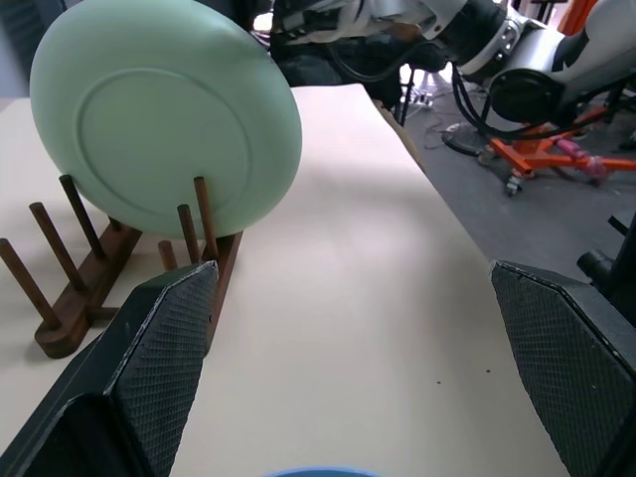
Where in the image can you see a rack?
<88, 269>
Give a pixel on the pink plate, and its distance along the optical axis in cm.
Not in frame.
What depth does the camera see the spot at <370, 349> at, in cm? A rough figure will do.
27 centimeters.
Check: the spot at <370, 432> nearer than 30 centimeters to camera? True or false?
True.
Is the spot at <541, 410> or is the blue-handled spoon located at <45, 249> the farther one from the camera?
No blue-handled spoon in this image.
